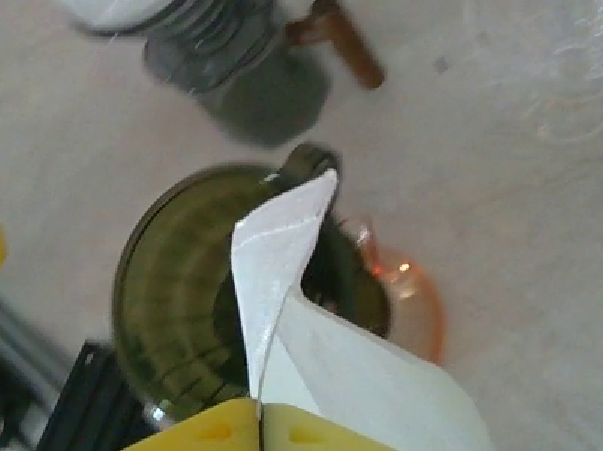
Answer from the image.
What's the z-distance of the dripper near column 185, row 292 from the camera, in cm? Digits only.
26.6
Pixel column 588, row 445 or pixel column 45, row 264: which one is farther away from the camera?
pixel column 45, row 264
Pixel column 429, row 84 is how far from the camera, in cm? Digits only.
40.1
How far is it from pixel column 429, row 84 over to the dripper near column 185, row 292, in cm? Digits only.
23.1
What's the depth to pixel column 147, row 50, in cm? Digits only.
36.8
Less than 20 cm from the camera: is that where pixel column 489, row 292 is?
no
